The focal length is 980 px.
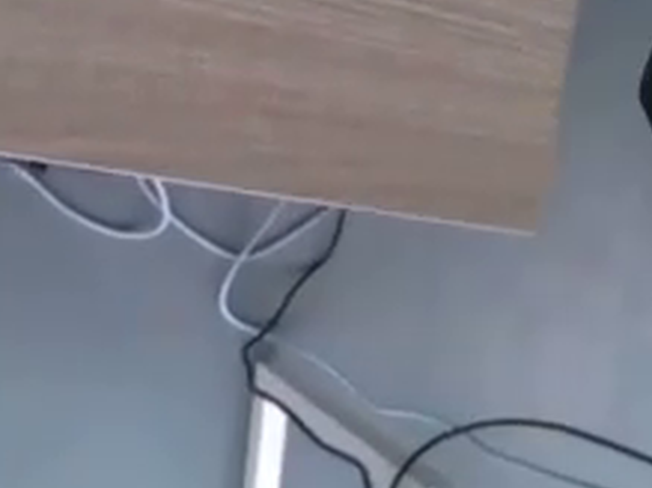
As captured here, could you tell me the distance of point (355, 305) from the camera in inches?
47.46

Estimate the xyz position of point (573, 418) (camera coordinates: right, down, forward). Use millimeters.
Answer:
(315, 222, 1376)

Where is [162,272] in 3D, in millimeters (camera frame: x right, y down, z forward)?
(-184, 31, 1086)

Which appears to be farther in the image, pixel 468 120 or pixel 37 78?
pixel 468 120

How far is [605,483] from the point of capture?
1.423 metres

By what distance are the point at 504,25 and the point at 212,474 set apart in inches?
33.93

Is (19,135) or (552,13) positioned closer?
(19,135)

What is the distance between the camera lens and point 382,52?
353mm

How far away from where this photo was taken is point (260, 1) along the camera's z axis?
1.071 ft

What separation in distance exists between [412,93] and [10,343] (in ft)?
2.495

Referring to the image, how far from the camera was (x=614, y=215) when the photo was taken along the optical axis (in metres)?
1.388

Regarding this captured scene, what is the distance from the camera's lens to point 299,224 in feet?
3.842

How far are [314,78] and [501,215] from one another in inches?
3.77

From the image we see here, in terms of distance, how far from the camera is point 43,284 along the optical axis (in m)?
1.020

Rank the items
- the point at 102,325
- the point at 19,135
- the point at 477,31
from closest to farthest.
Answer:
the point at 19,135 < the point at 477,31 < the point at 102,325

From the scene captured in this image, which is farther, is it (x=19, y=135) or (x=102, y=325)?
(x=102, y=325)

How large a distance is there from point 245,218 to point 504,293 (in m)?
0.373

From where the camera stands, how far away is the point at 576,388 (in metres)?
1.378

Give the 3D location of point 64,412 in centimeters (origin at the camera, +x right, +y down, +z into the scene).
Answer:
(-28.3, 18.0, 104.8)

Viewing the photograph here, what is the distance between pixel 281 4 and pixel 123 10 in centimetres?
5.7

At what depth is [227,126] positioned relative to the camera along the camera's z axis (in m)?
0.326

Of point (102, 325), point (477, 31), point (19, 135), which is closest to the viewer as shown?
point (19, 135)

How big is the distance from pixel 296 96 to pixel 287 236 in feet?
2.711
